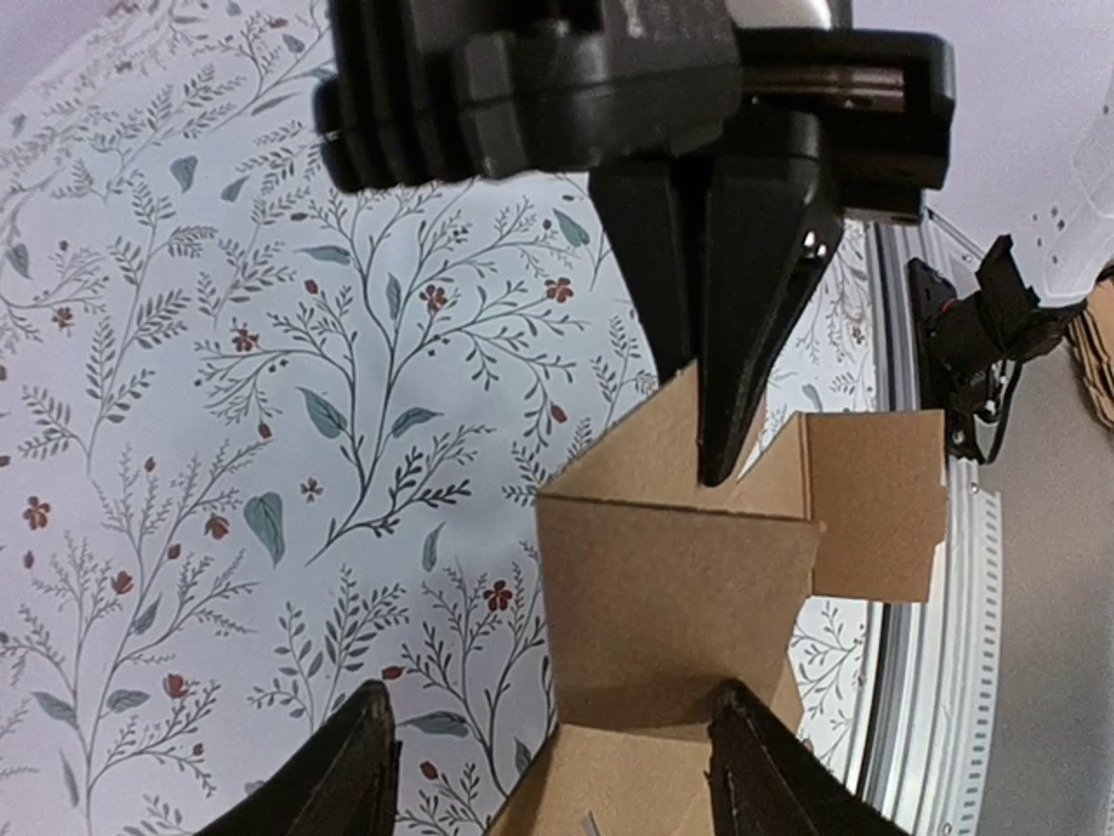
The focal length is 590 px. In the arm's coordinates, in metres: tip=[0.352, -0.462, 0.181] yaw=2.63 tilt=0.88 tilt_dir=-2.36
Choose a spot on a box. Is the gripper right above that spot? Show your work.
Box: at (679, 582)
Going straight down, the gripper lands at: (431, 670)
Error right in the picture ≈ 0.015 m
Error up in the picture ≈ 0.022 m
Picture right, in the arm's axes = (cos(yaw), sin(yaw)) = (cos(2.63), sin(2.63)) = (-0.872, 0.490)
Picture up, in the arm's axes = (-sin(yaw), cos(yaw)) = (-0.490, -0.872)
Move = error right * picture right + error up * picture up = 0.015 * (-0.872, 0.490) + 0.022 * (-0.490, -0.872) = (-0.024, -0.012) m
New position = tip + move = (0.352, -0.462) + (-0.024, -0.012) = (0.328, -0.474) m
Distance to move = sqrt((-0.024)^2 + (-0.012)^2) = 0.027 m
Lined up (within 0.02 m)? 0.027 >= 0.02, so no
